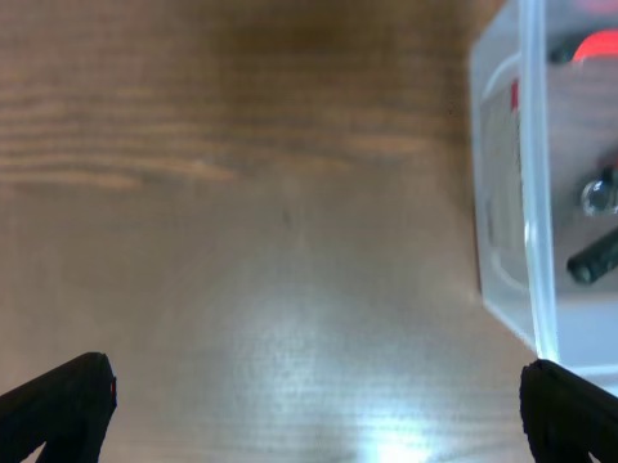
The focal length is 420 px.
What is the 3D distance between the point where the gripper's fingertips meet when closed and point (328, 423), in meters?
0.192

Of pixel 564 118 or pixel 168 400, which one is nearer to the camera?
pixel 564 118

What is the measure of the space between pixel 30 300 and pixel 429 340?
0.252 meters

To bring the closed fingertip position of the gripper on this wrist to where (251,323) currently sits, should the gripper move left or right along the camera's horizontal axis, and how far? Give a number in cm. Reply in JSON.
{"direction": "left", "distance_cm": 3.7}

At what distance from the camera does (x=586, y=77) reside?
24.3cm

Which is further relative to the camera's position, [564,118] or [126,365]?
[126,365]

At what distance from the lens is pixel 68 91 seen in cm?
25.6

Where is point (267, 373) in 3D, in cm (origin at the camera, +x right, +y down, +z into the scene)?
(-2.6, 9.0, 26.4)

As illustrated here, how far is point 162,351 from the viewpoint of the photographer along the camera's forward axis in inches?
10.44

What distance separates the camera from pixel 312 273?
259 mm

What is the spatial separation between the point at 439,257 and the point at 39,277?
0.250 metres

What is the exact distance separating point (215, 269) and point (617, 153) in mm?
255

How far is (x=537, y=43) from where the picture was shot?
152 mm

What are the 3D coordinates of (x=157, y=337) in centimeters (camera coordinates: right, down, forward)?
(-9.5, 6.7, 26.5)

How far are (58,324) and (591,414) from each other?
0.286 meters

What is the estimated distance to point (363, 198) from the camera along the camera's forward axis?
0.255 m

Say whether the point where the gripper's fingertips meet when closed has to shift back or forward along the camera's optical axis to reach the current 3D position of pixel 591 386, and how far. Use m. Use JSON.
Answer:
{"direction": "back", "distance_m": 0.019}

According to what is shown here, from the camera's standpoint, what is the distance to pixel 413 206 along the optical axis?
254 millimetres

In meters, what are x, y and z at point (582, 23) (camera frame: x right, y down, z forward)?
(0.161, -0.123, 0.241)

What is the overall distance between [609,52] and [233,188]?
231 mm

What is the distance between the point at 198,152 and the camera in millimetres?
256

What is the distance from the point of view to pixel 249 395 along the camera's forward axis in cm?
26.6

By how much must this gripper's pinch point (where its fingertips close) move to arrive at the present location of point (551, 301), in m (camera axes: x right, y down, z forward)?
(0.092, -0.007, 0.062)

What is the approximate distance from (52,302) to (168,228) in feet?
0.291
